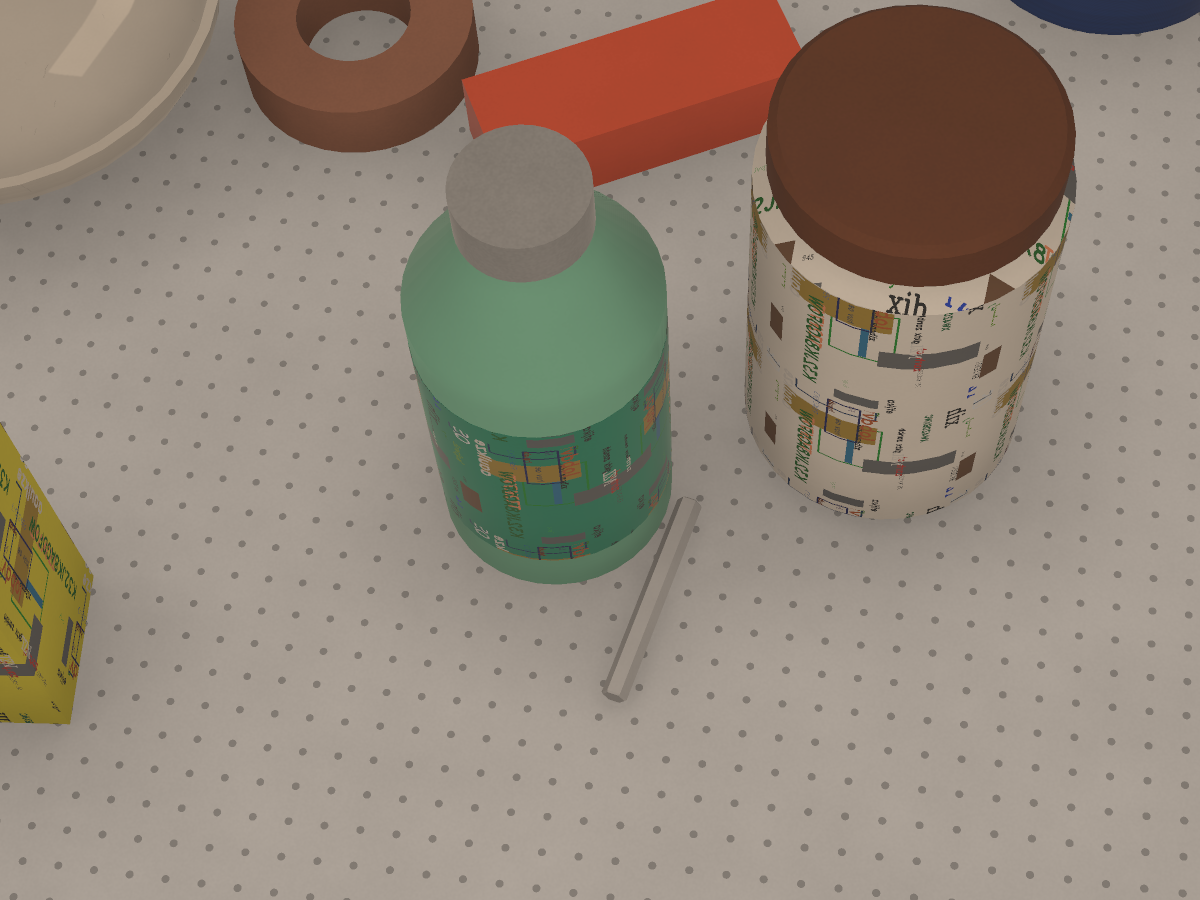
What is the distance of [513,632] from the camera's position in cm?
55.6

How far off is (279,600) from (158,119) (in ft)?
0.45

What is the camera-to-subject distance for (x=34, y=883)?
53.3 cm

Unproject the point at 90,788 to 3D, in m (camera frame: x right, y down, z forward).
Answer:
(-0.123, 0.082, 0.543)

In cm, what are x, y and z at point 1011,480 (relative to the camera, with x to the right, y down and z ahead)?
(10.5, 0.8, 57.0)

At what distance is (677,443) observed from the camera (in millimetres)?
578

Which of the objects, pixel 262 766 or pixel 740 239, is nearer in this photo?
pixel 262 766

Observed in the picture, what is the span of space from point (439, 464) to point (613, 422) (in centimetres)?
6.2

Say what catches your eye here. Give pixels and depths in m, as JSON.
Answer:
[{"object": "jar", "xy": [903, 256], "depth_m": 0.455}]

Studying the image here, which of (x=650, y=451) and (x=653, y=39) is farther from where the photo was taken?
(x=653, y=39)

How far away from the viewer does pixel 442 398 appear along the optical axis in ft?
1.61

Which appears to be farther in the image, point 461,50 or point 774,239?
point 461,50

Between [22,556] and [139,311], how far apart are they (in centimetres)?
11.2

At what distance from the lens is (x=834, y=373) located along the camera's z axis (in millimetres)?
501

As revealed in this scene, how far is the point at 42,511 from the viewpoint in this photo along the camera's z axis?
1.718 feet

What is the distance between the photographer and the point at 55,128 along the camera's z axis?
0.63m

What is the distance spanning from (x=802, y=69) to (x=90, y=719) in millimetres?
236

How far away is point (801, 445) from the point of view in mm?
541
